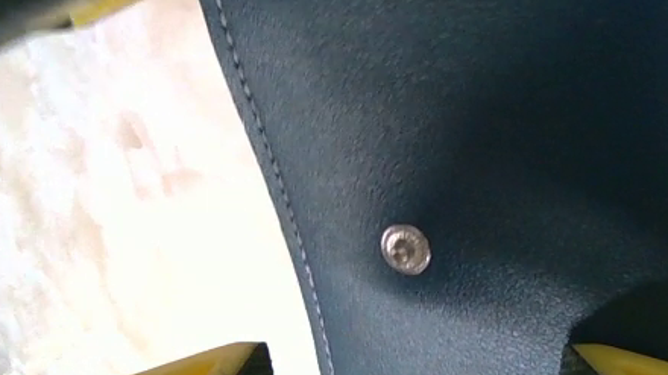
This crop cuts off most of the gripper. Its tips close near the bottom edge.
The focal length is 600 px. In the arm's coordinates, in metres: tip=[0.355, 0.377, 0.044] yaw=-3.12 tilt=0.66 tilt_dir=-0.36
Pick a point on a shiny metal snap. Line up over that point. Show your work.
Shiny metal snap: at (407, 249)
Where the gripper would land: (460, 338)
Error right in the picture ≈ -0.010 m
Error up in the picture ≈ 0.014 m
Picture right, in the arm's axes = (cos(yaw), sin(yaw)) = (cos(-3.12), sin(-3.12)) = (-1.000, -0.022)
Picture up, in the arm's axes = (-sin(yaw), cos(yaw)) = (0.022, -1.000)
Move = error right × picture right + error up × picture up = -0.010 × (-1.000, -0.022) + 0.014 × (0.022, -1.000) = (0.010, -0.014) m
New position = tip + move = (0.355, 0.377) + (0.010, -0.014) = (0.365, 0.363) m
Length of the move = √(0.010² + (-0.014)²) = 0.017 m
Lined up already (within 0.02 m)? 0.017 < 0.02, so yes
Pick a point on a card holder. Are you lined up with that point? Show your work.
Card holder: at (535, 78)
Where the gripper would land: (460, 338)
Error right in the picture ≈ 0.012 m
Error up in the picture ≈ 0.046 m
Picture right, in the arm's axes = (cos(yaw), sin(yaw)) = (cos(-3.12), sin(-3.12)) = (-1.000, -0.022)
Picture up, in the arm's axes = (-sin(yaw), cos(yaw)) = (0.022, -1.000)
Move = error right × picture right + error up × picture up = 0.012 × (-1.000, -0.022) + 0.046 × (0.022, -1.000) = (-0.011, -0.046) m
New position = tip + move = (0.355, 0.377) + (-0.011, -0.046) = (0.344, 0.331) m
Length of the move = √((-0.011)² + (-0.046)²) = 0.047 m
Lined up (within 0.02 m)? 0.047 ≥ 0.02, so no
